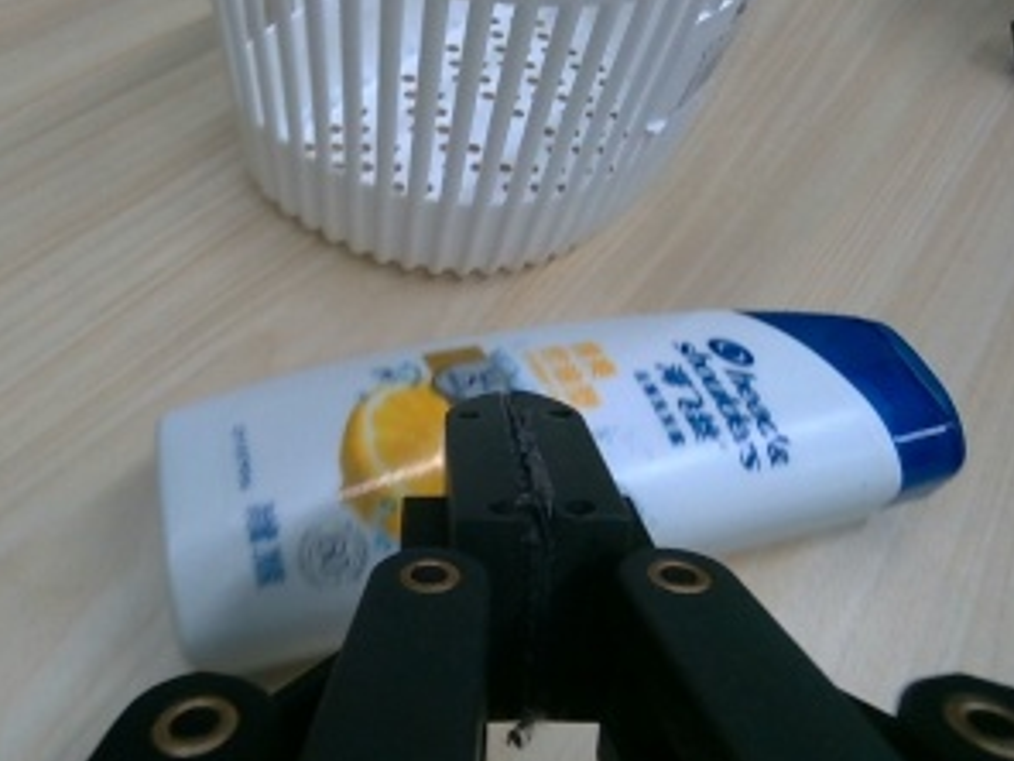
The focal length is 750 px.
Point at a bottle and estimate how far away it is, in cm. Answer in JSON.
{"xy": [772, 416], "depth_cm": 15.3}
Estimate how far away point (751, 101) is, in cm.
26.8
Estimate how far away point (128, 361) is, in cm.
18.1
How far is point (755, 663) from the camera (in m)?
0.059
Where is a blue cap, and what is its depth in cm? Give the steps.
Pixel: (861, 347)
Opposite edges: (816, 314), (951, 473)
Apparent size = sqrt((951 - 816)**2 + (473 - 314)**2) = 209 px
True size ~ 4.4 cm
Depth = focal length * true size / apparent size = 750 * 4.4 / 209 = 15.8 cm
